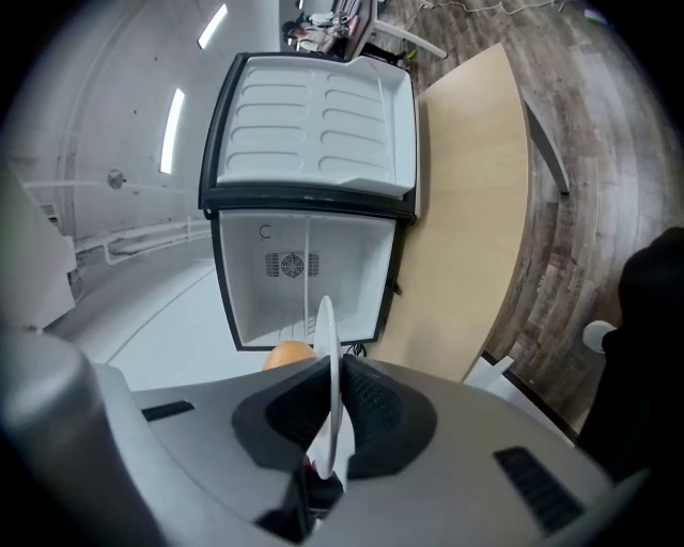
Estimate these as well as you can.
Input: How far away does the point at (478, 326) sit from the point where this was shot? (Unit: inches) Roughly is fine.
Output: 9in
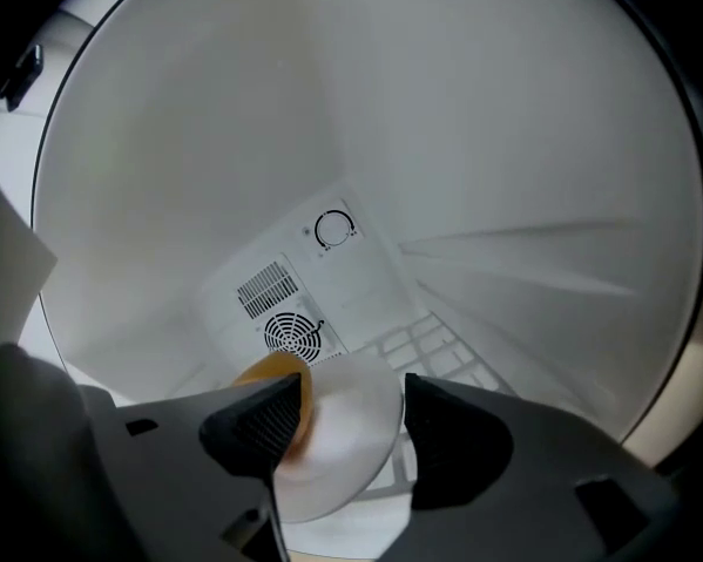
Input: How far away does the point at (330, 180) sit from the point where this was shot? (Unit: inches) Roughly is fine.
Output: 7in
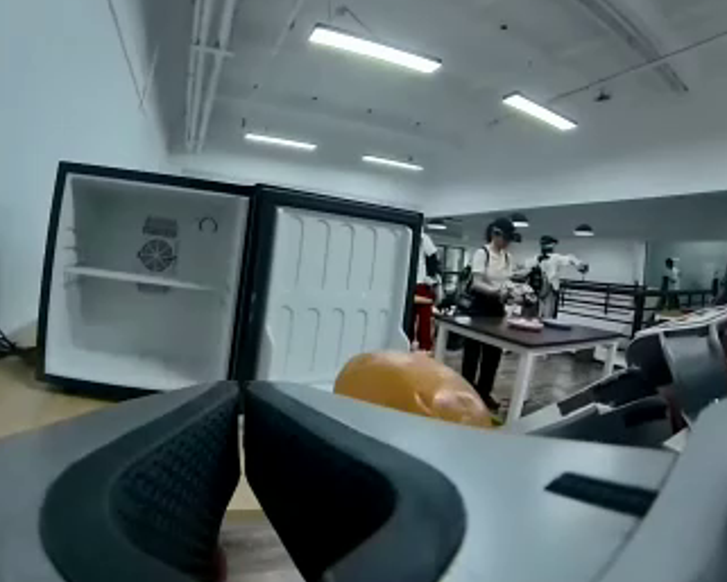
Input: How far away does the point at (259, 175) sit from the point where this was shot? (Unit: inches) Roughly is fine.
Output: 157in
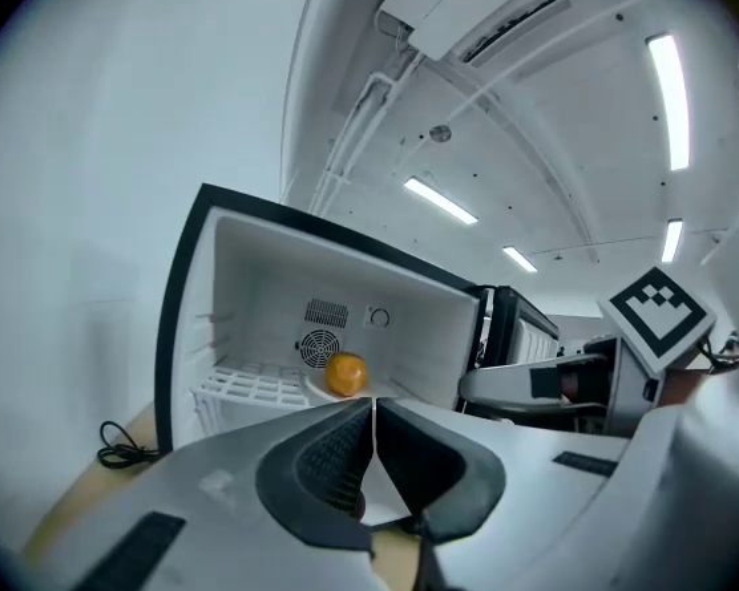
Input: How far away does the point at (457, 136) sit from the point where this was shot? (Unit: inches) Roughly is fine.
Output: 74in
